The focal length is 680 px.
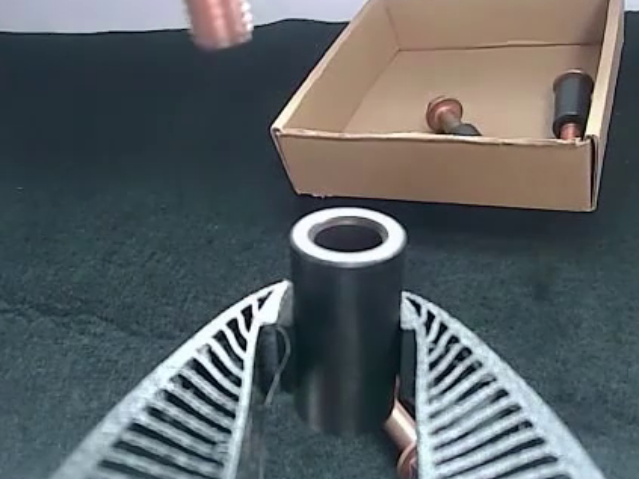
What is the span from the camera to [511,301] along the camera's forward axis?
29.0 centimetres

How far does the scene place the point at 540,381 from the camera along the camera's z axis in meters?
0.256

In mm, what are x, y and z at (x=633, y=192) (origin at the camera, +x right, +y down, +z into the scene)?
(151, -22, 321)

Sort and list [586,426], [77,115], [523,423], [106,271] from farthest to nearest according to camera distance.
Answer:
[77,115] > [106,271] > [586,426] > [523,423]

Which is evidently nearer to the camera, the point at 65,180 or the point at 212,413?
the point at 212,413

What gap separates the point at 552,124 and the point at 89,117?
0.380m

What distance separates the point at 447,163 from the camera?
31.7 centimetres

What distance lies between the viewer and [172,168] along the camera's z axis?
0.467 m

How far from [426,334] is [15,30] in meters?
0.723

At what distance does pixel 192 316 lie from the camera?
1.123 feet

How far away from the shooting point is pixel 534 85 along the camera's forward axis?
407 millimetres

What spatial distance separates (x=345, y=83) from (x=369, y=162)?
0.112m

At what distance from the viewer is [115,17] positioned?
0.638m

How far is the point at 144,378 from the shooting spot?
319mm

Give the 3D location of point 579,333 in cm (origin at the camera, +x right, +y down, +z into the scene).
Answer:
(10.2, 3.7, 26.7)

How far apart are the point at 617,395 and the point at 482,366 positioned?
0.530 feet

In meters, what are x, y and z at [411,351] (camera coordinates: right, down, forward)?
(0.016, 0.020, 0.120)

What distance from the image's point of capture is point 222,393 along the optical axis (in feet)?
0.346

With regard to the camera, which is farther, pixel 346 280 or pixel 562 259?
pixel 562 259

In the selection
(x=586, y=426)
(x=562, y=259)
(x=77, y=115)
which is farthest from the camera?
(x=77, y=115)

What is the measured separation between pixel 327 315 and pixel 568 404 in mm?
164

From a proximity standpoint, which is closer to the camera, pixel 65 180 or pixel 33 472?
pixel 33 472
